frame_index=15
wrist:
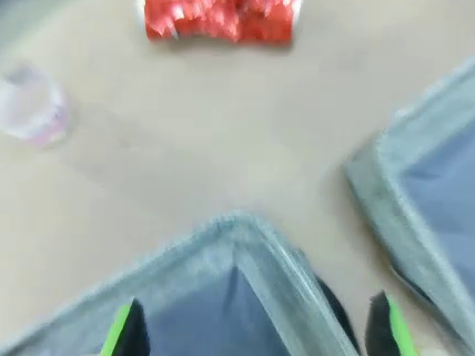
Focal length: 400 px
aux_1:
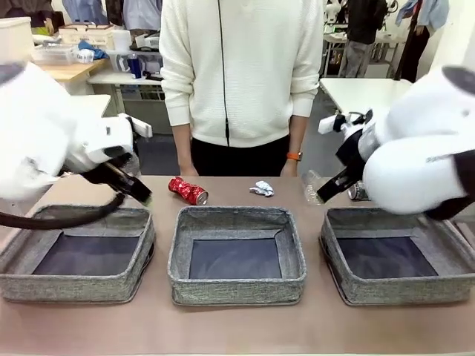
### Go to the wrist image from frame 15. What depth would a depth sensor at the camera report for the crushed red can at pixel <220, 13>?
0.304 meters

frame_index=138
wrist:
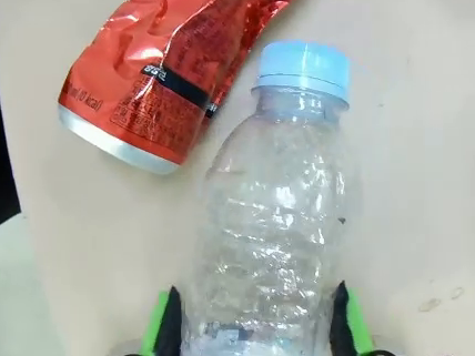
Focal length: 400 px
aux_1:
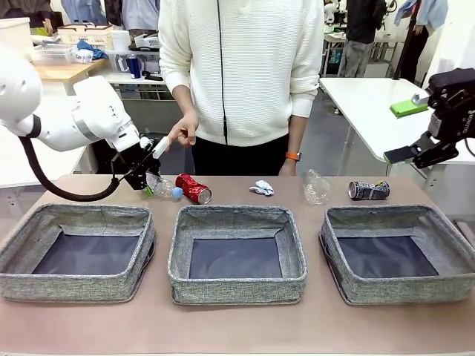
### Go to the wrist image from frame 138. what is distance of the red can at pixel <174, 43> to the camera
0.124 meters

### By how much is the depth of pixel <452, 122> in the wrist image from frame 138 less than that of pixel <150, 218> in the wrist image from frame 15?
0.173 meters

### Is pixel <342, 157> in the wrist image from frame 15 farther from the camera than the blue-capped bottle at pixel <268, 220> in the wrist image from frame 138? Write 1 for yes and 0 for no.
1

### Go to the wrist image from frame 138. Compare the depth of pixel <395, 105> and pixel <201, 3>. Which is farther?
pixel <395, 105>

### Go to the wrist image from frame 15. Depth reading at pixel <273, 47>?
0.331 meters

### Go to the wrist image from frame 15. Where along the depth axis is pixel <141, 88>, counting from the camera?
0.339 meters

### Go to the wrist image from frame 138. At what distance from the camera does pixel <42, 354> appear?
1.147 meters

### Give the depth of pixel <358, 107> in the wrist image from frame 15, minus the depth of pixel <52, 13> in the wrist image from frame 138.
0.146 meters

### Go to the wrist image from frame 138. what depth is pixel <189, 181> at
0.162 meters

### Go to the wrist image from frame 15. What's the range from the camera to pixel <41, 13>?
1.431 meters

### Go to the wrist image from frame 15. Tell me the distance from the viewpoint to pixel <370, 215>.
0.267 meters

